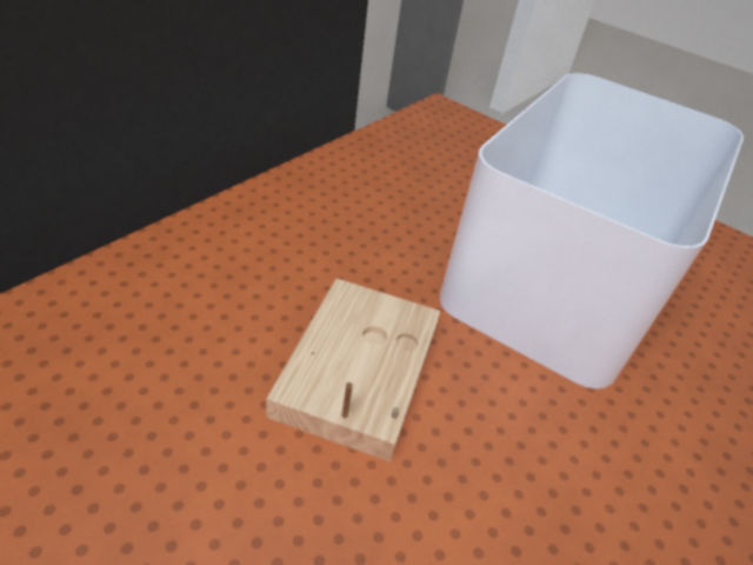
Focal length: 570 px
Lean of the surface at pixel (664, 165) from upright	0°
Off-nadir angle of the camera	48°
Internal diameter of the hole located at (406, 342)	2.2 cm
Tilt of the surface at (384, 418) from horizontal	0°
